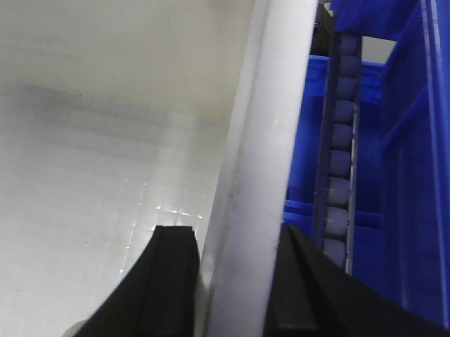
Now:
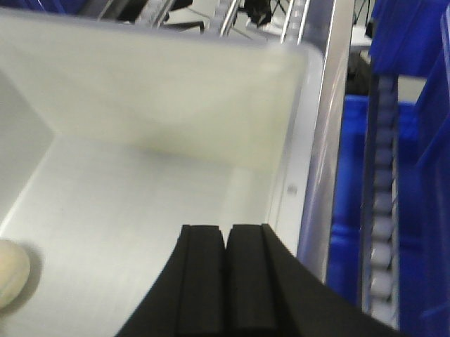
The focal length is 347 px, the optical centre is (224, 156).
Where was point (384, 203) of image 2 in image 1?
[341, 194]
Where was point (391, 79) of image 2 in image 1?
[354, 39]
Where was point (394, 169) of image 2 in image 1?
[354, 150]
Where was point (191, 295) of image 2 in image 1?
on the gripper
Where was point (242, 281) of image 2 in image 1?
on the gripper
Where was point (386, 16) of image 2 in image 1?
out of view
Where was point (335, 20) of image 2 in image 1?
out of view
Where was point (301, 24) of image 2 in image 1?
out of view
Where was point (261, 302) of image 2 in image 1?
on the gripper
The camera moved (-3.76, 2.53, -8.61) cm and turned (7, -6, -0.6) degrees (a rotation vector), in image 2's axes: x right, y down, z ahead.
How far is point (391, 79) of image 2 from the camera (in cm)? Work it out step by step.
Same point in image 1: (354, 39)
Lens distortion: small
Corrected for the turn = (354, 39) rotated by (-7, 6, 0.6) degrees = (393, 82)
Disparity in y = 82 - 79 = 3 px, too small to triangulate
Depth: about 54.5 cm
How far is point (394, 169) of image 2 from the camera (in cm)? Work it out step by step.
Same point in image 1: (354, 150)
Lens distortion: small
Corrected for the turn = (354, 150) rotated by (-7, 6, 0.6) degrees = (398, 195)
Disparity in y = 195 - 169 = 26 px
Pixels from centre = 195 - 156 = 39 px
Depth = (focal length * move down - pixels from centre * move ahead) / disparity = (347 * 2.53 - 39 * (-8.61)) / 26 = (877.91 - (-335.79)) / 26 = 1213.7 / 26 = 46.7 cm
